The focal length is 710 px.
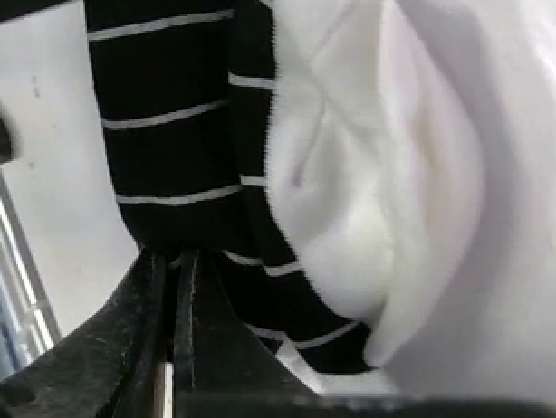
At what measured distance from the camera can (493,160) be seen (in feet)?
0.37

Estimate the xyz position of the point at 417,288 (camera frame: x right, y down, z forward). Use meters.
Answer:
(0.021, 0.012, 0.114)

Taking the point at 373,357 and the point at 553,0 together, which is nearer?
the point at 553,0

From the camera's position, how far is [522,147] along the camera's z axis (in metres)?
0.11

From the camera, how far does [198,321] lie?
0.10m

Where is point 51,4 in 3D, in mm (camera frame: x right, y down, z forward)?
(-50, -45, 152)

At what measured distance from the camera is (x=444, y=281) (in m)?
0.11

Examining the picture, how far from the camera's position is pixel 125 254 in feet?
0.78

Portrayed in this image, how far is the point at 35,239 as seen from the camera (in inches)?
12.70

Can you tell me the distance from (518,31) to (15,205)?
28.3 centimetres

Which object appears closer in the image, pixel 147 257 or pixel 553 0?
pixel 553 0

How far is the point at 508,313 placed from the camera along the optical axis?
0.389 feet

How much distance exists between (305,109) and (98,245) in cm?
16.2

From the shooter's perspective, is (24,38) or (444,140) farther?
(24,38)

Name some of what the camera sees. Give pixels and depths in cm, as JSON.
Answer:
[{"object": "striped sock", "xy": [163, 131], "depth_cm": 13.1}]

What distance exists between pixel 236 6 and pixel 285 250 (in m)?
0.04

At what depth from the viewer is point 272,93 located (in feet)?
0.39

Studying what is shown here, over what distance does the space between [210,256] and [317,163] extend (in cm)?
3.0
